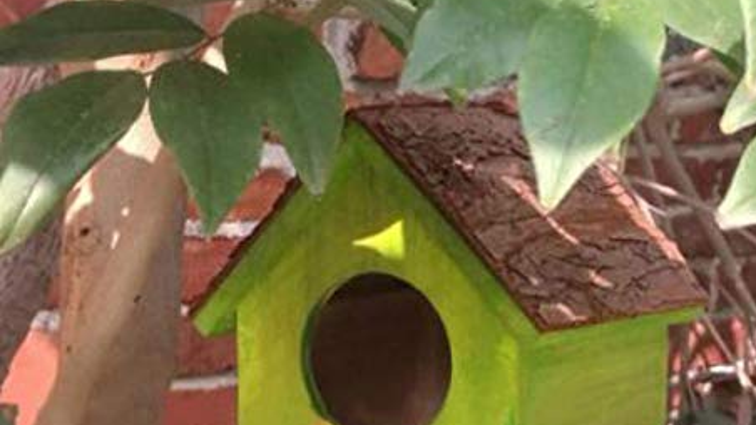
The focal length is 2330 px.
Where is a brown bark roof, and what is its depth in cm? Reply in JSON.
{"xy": [519, 230], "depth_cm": 98.9}
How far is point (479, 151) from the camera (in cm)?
101.1
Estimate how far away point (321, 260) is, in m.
1.048
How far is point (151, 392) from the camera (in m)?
0.964
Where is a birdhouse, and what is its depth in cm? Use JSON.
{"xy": [452, 345], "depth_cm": 102.6}
